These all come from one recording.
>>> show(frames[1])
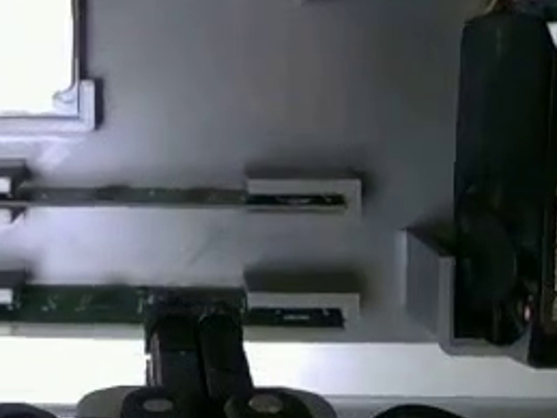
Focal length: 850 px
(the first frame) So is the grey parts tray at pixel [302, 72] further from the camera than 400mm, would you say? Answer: No
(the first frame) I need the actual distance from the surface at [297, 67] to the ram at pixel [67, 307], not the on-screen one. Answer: 109mm
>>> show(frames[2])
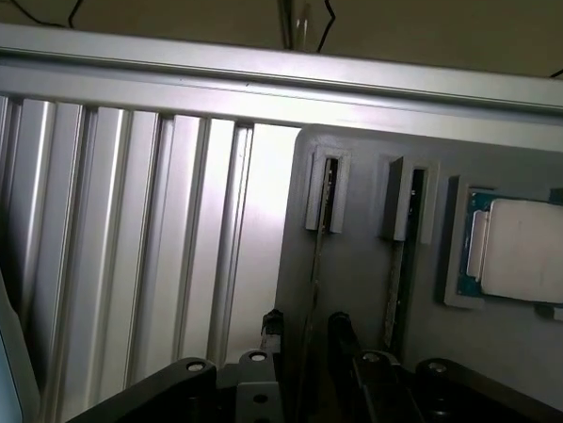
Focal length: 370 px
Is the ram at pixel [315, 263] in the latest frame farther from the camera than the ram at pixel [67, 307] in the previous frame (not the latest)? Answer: No
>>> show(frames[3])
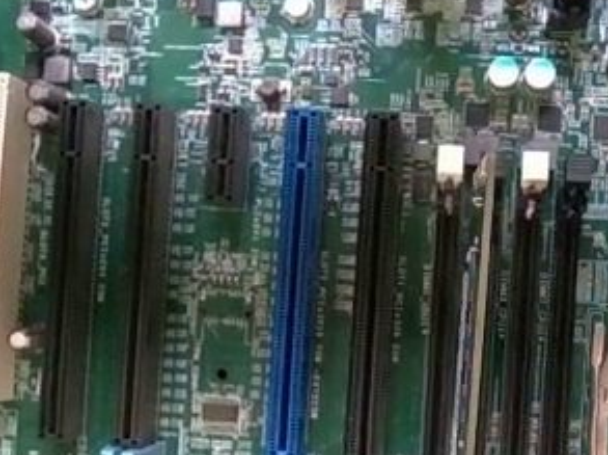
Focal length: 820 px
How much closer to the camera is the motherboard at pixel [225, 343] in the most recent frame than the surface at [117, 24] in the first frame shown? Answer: 56mm
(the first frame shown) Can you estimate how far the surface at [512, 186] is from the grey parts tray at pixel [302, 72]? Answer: 80mm
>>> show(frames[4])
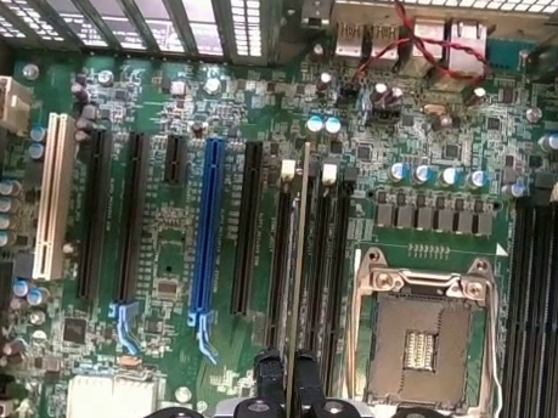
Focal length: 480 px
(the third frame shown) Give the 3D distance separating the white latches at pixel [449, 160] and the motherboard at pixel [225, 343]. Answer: 77mm
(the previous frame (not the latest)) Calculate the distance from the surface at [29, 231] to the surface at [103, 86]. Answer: 44mm
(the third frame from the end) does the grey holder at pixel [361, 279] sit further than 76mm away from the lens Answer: Yes
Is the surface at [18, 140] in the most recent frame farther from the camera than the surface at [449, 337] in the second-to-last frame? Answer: Yes
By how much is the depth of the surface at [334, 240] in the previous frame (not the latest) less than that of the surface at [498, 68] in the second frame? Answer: 829mm
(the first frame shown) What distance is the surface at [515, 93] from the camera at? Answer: 233mm
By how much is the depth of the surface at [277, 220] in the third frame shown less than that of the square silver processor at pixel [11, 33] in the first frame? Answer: 38mm
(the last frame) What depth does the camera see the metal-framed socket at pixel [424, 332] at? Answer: 251mm
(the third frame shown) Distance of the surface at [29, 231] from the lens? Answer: 232mm
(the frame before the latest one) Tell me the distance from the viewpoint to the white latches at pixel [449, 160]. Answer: 197mm
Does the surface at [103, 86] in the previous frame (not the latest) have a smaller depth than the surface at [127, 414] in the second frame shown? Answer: No
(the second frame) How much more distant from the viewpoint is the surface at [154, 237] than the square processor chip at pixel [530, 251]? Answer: 24mm
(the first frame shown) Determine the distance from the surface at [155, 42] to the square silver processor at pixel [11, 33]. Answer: 48mm
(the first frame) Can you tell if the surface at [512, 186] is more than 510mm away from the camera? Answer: No
